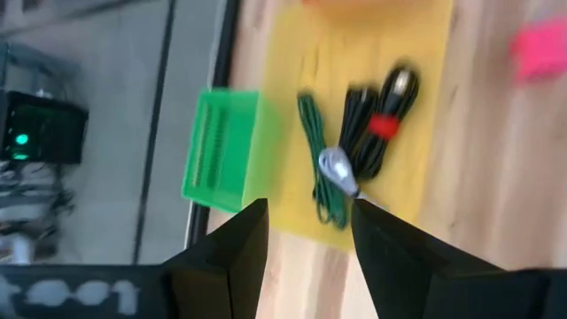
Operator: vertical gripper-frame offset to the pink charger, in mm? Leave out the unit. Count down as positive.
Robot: -67
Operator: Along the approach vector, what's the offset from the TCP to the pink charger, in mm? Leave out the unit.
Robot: 159
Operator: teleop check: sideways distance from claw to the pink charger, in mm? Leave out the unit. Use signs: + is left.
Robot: -201
